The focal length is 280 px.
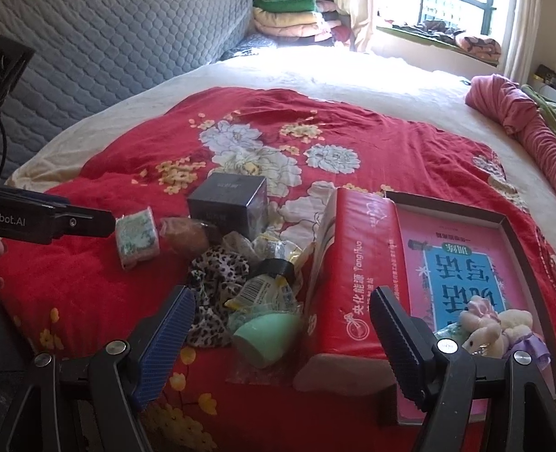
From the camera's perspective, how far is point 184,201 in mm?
388

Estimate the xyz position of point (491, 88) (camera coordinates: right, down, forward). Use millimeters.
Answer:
(825, -523, 756)

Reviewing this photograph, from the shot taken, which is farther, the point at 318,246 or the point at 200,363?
the point at 318,246

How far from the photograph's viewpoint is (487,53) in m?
1.851

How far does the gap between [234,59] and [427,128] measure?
3.223 feet

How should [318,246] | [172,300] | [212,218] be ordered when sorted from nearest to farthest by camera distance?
[172,300]
[318,246]
[212,218]

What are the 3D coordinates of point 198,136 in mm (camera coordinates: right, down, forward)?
(-166, -183, 544)

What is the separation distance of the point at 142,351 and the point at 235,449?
192 millimetres

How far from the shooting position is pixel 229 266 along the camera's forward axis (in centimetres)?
27.8

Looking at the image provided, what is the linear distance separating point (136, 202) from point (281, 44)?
1.662m

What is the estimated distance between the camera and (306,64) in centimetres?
109.2

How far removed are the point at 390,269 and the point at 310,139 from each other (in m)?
0.397

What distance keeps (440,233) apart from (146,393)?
1.263ft

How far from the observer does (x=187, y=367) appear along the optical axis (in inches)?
8.55

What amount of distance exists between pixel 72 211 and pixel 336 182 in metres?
0.368

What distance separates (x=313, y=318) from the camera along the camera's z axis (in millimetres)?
187

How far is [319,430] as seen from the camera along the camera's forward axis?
0.610 feet

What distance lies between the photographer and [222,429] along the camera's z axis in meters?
0.190

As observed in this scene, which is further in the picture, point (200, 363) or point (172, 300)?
point (200, 363)

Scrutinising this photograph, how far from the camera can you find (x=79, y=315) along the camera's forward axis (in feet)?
0.780

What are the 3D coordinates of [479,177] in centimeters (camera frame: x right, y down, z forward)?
(41.9, -9.8, 47.0)

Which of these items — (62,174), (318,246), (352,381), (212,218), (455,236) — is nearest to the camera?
(352,381)

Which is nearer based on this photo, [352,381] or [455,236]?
[352,381]
